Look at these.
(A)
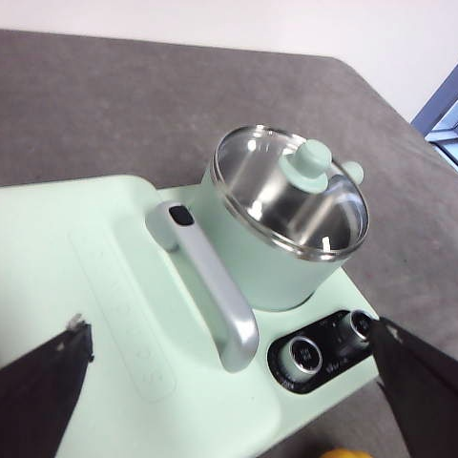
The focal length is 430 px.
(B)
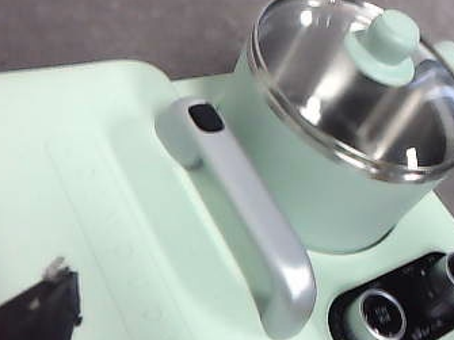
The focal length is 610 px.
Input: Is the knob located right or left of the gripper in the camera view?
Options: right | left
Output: right
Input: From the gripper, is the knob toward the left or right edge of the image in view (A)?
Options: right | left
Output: right
